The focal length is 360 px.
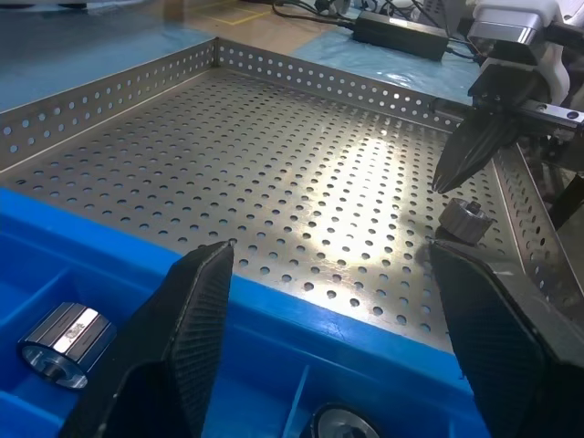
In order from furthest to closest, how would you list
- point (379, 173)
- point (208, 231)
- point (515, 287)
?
1. point (379, 173)
2. point (208, 231)
3. point (515, 287)

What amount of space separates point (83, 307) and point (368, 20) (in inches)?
31.97

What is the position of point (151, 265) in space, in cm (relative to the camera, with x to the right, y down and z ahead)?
(-5.9, 1.8, 14.9)

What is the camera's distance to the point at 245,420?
15.2cm

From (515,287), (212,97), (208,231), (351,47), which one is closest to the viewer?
(515,287)

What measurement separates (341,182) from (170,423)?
280mm

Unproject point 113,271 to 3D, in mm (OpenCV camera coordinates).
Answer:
(-78, 22, 153)

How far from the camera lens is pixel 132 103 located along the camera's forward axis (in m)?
0.364

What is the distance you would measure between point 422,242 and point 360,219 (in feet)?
0.167

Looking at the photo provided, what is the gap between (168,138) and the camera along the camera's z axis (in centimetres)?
32.6

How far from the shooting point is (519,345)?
0.064 metres

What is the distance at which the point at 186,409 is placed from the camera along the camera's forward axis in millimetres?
65

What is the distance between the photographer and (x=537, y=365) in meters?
0.060

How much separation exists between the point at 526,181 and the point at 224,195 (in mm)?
271

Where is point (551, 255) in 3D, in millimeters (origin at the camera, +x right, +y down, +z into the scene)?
(184, 24, 249)

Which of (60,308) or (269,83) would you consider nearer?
(60,308)

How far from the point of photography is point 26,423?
0.389 feet

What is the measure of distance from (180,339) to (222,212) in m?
0.203

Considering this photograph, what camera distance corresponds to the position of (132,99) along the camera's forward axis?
364 mm

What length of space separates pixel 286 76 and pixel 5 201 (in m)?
0.400

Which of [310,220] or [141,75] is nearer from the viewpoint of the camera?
[310,220]

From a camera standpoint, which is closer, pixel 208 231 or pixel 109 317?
pixel 109 317

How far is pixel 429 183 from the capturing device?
351 mm
